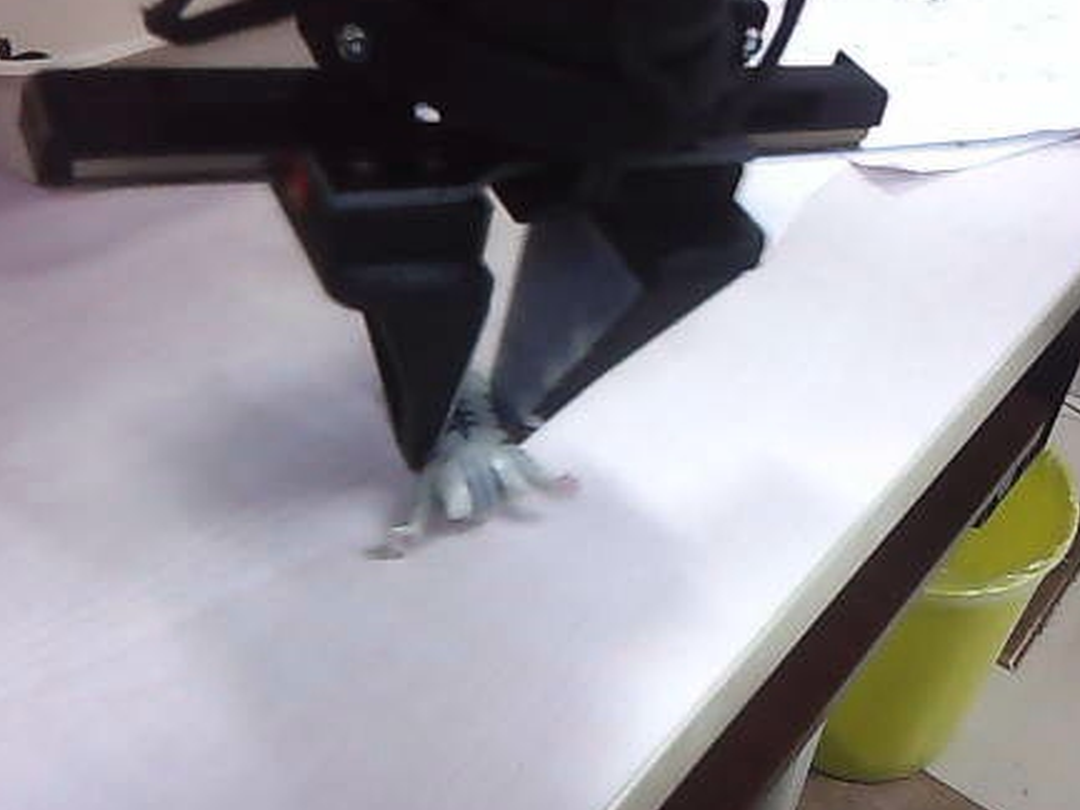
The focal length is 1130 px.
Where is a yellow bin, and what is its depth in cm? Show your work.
Pixel: (901, 711)
Edge pixels: (849, 779), (1071, 477)
Size in the image = √((1071 - 849)² + (779 - 477)²) = 375 px
Actual size ≈ 33.6 cm
Distance = focal length × actual size / size in the image = 1130 × 33.6 / 375 = 101.2 cm
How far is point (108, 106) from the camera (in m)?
0.171
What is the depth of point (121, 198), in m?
0.354
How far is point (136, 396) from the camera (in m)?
0.287
